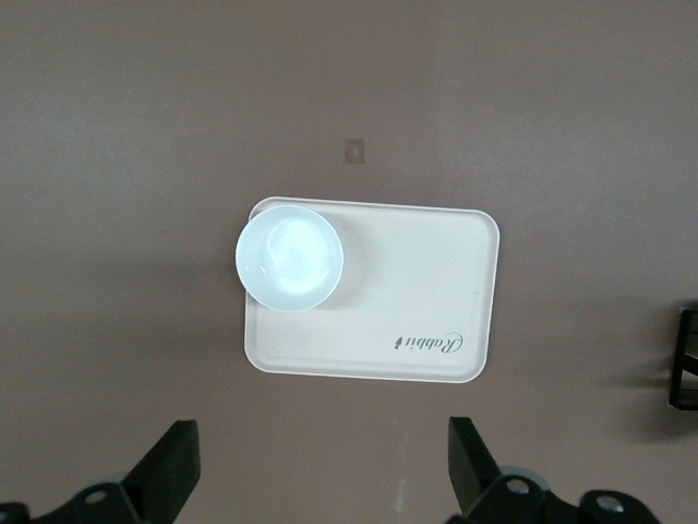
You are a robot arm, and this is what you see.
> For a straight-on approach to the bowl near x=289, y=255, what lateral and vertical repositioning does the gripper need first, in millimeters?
That's 65 mm to the left and 45 mm up.
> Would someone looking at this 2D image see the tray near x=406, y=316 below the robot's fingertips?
Nope.
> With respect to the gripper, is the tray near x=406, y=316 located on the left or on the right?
Hmm, right.
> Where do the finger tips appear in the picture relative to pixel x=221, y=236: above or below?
In the picture, the finger tips are below pixel x=221, y=236.
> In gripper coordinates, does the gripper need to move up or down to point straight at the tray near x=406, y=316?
For pointing at the tray near x=406, y=316, the required vertical shift in the gripper's own frame is down.
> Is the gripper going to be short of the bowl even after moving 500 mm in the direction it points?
nope
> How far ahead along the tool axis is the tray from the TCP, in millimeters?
369 mm forward.
